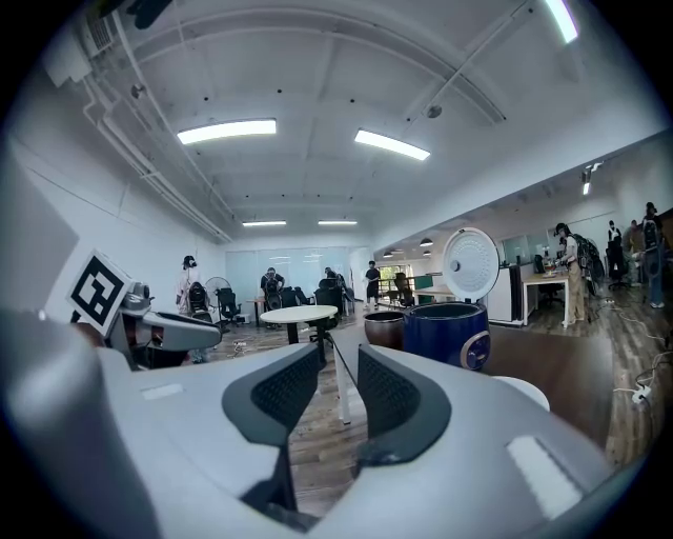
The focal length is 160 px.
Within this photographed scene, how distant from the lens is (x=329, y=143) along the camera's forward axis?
2.609 meters

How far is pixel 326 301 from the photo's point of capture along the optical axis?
2.582m

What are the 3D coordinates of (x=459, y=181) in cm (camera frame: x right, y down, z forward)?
(239.0, -174.6, 251.6)

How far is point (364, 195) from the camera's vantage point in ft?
15.430

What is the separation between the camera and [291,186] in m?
3.906

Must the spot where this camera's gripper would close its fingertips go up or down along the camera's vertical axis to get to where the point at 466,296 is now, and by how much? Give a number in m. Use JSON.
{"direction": "down", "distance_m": 0.051}

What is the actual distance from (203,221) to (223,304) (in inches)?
88.04

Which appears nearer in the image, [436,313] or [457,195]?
[436,313]

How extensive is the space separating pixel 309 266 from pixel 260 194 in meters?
2.746

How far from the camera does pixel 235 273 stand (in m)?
4.690

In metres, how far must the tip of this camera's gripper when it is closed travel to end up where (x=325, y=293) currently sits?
2.504

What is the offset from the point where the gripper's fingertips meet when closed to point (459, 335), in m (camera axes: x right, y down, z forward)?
(0.319, 0.123, 0.236)

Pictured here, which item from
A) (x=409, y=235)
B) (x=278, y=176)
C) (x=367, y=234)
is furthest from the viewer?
(x=367, y=234)

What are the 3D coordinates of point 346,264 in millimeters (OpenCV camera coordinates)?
(228, -129, 5694)

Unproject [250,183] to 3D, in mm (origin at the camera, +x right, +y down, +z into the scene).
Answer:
(-2279, -2159, 3455)

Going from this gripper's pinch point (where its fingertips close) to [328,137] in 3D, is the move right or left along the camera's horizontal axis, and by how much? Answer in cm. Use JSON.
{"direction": "left", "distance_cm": 20.8}

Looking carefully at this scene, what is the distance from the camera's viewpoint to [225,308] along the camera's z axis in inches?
151.22

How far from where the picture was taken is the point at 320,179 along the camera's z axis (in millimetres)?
3759

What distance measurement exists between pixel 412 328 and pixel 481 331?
201 millimetres

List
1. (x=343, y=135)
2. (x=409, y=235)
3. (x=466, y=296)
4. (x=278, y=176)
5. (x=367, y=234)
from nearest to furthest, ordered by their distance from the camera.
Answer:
1. (x=466, y=296)
2. (x=343, y=135)
3. (x=278, y=176)
4. (x=409, y=235)
5. (x=367, y=234)

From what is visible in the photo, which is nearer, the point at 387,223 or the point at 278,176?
the point at 278,176

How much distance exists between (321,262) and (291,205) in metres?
2.102

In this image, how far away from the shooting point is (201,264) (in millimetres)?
3494

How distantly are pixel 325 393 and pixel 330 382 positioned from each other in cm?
18.7

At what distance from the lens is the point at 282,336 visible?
3089 millimetres

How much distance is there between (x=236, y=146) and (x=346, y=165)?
2.381m

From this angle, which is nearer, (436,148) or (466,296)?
(466,296)
